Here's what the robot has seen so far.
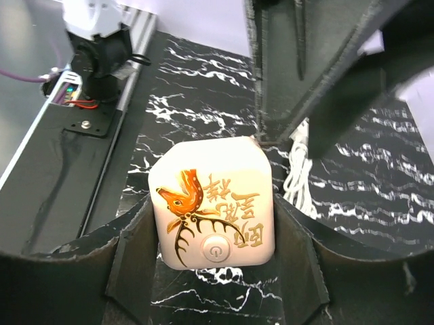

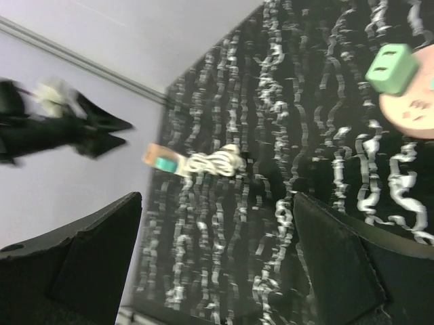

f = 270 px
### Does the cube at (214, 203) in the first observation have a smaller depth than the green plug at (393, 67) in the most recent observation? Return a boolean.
True

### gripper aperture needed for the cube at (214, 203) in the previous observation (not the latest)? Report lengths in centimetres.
5.3 centimetres.

